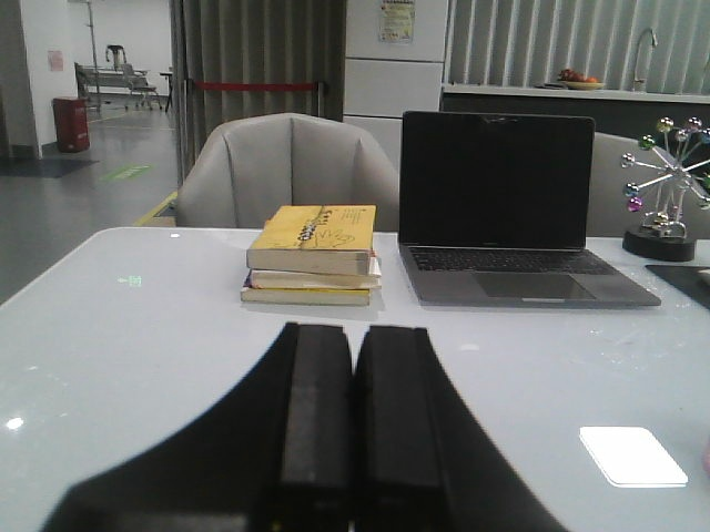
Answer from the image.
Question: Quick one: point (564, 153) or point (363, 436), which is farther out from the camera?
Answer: point (564, 153)

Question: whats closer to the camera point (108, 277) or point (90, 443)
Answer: point (90, 443)

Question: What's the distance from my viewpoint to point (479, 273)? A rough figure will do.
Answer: 74 centimeters

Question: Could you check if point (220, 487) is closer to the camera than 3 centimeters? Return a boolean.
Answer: false

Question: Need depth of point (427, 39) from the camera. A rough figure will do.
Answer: 311 centimeters

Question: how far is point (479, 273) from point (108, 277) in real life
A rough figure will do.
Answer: 49 centimeters

